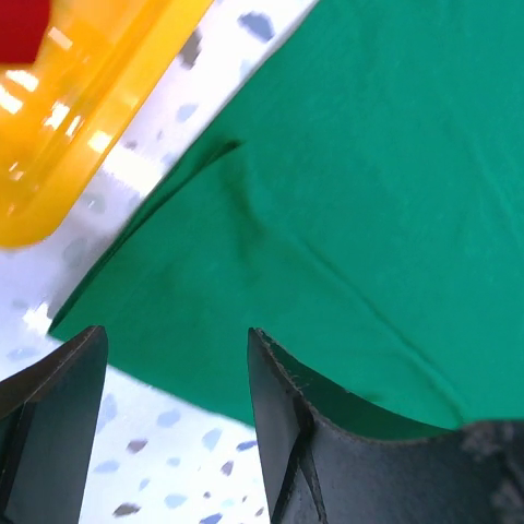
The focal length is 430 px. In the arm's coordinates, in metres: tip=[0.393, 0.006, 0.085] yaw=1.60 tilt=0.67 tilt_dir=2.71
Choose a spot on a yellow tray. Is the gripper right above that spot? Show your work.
Yellow tray: at (28, 142)
Spot straight below the gripper: (133, 279)
Error right in the picture: about -0.043 m
Error up in the picture: about 0.065 m
Picture right, in the arm's axes = (cos(yaw), sin(yaw)) = (cos(1.60), sin(1.60)) = (-0.029, 1.000)
Picture up, in the arm's axes = (-sin(yaw), cos(yaw)) = (-1.000, -0.029)
Move = error right * picture right + error up * picture up = -0.043 * (-0.029, 1.000) + 0.065 * (-1.000, -0.029) = (-0.064, -0.045) m
Goal = tip + move = (0.393, 0.006) + (-0.064, -0.045) = (0.329, -0.039) m
Distance to move = sqrt((-0.064)^2 + (-0.045)^2) = 0.078 m
Lined up (within 0.02 m)? 0.078 >= 0.02, so no
